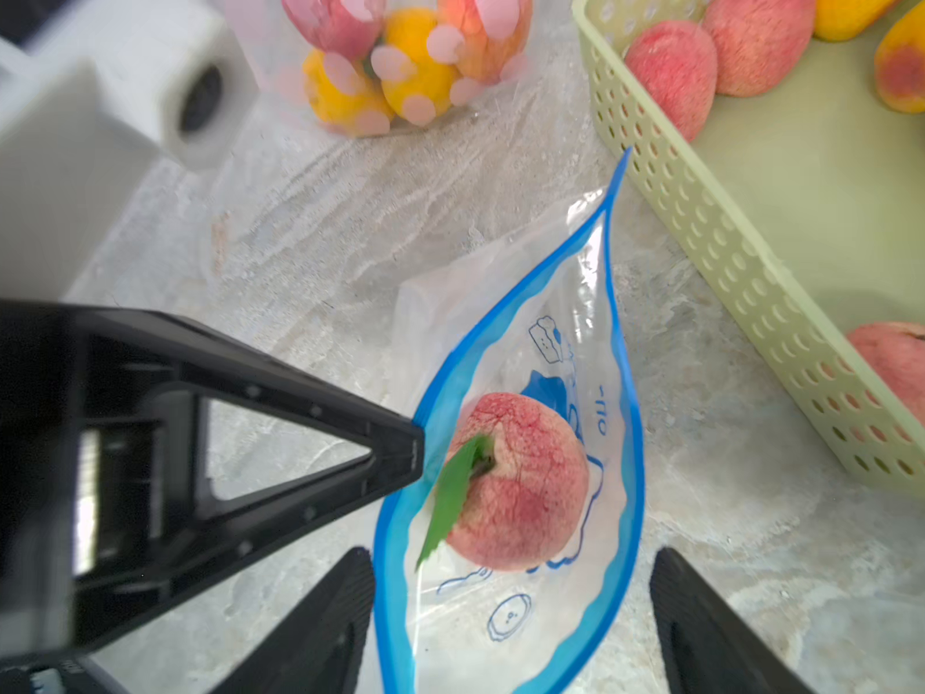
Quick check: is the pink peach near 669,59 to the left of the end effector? No.
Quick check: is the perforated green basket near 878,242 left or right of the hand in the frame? Right.
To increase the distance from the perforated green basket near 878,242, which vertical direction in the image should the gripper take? Down.
